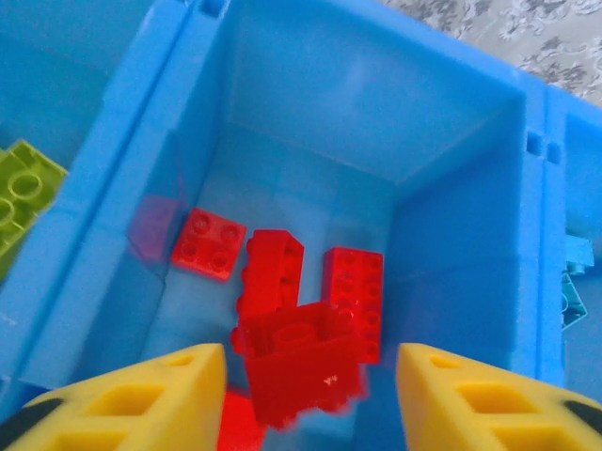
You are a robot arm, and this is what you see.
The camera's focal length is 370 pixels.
Measured only along the gripper's pointing direction, how far away from the fingertips is the lime green lego at (32, 178)? A rough figure will do. Answer: 4 inches
Determine the left-right offset of the lime green lego at (32, 178) from the fingertips. A rough figure will do. Answer: left 5 inches
sideways + vertical offset from gripper axis to the small red lego at (241, 432)
A rough figure will do. Answer: left 1 inch and down 3 inches
If the gripper moves 0.8 inches in the direction it points, is it still short of the small red lego at (241, 432), or not? Write 1 for yes and 0 for no. Answer: 1
